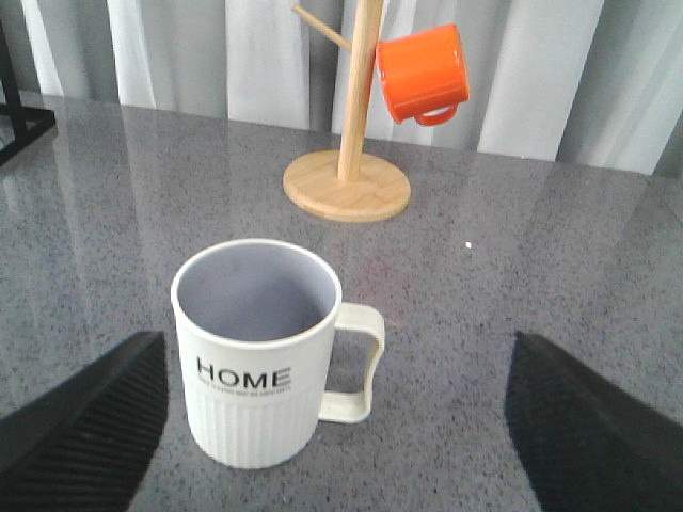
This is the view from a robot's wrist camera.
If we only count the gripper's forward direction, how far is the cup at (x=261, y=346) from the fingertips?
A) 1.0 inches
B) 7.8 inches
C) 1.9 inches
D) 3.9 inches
D
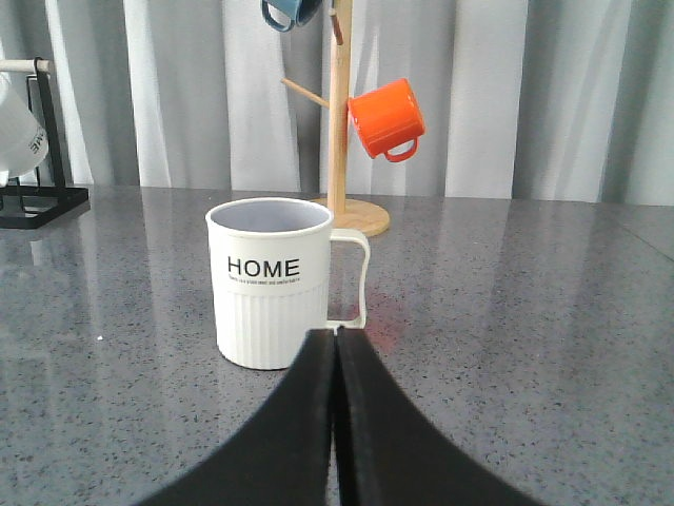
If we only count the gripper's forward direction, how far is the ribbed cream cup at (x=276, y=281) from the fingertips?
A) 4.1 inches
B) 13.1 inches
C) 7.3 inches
C
